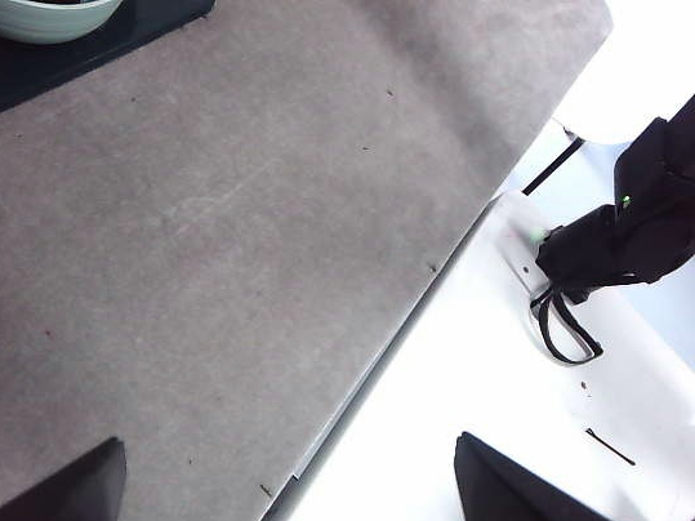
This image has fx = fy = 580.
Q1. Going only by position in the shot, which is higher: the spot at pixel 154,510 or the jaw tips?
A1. The jaw tips are higher in the shot.

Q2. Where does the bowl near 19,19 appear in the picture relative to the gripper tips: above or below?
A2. The bowl near 19,19 appears above the gripper tips in the picture.

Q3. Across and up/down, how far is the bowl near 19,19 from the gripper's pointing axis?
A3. Move the gripper 139 millimeters to the left and 105 millimeters up.

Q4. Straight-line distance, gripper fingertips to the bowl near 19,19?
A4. The gap is 286 millimeters.

